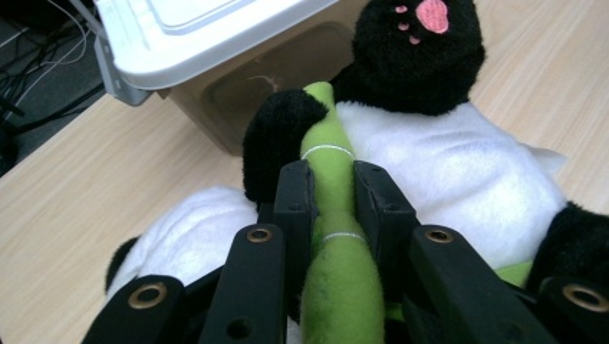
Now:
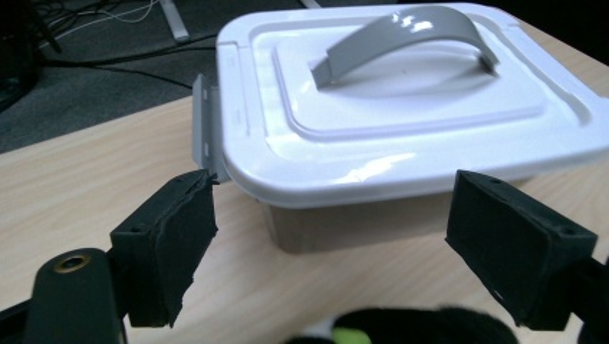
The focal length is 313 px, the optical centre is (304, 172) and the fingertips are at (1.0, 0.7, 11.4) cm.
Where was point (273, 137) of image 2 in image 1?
[153, 44]
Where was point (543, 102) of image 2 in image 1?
out of view
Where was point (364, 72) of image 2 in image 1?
out of view
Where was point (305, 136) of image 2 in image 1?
[176, 33]
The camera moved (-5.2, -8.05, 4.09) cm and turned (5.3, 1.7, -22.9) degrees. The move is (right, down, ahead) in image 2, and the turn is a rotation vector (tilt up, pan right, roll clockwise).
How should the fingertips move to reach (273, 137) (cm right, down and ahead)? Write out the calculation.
In image 1: (153, 44)
Lens distortion: small
Corrected for the turn = (153, 44) rotated by (-5.3, -1.7, 22.9) degrees = (203, 26)
Disparity in y = 26 − 137 = -111 px
Pixels from centre = 26 − 172 = -146 px
Depth = (focal length × move down − pixels from centre × move ahead) ÷ disparity = (313 × (-8.05) − (-146) × 4.09) ÷ (-111) = (-2519.65 − (-597.14)) ÷ (-111) = -1922.51 ÷ (-111) = 17.3 cm
Right of the camera = (x − centre x) × depth ÷ focal length = (273 − 304) × 17.3 ÷ 313 = -1.7 cm
Down from the camera = (y − centre y) × depth ÷ focal length = (137 − 172) × 17.3 ÷ 313 = -1.9 cm
Offset = (right, down, depth) − fingertips = (-1.7, -1.9, 17.3) − (1.0, 0.7, 11.4) = (-2.7, -2.6, 5.9) cm
Between the fingers? no
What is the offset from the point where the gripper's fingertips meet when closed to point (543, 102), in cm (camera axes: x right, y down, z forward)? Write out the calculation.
In image 1: out of view, so can't triangulate
Depth ≈ 19.2 cm
Right of the camera = (x − centre x) × depth ÷ focal length = (543 − 304) × 19.2 ÷ 313 = 14.7 cm
Down from the camera = (y − centre y) × depth ÷ focal length = (102 − 172) × 19.2 ÷ 313 = -4.3 cm
Offset = (right, down, depth) − fingertips = (14.7, -4.3, 19.2) − (1.0, 0.7, 11.4) = (13.7, -5.0, 7.8) cm
Between the fingers? no
